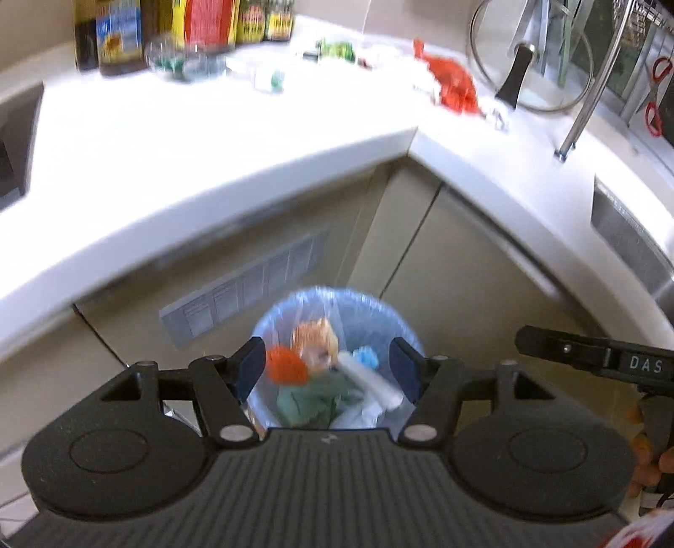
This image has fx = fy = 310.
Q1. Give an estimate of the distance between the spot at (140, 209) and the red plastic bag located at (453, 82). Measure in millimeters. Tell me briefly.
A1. The distance is about 451 millimeters.

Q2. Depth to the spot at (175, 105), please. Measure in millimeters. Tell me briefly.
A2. 265 millimeters from the camera.

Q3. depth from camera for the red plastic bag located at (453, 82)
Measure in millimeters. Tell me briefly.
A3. Close to 390 millimeters.

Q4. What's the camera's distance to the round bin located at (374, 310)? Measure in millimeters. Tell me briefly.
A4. Around 451 millimeters.

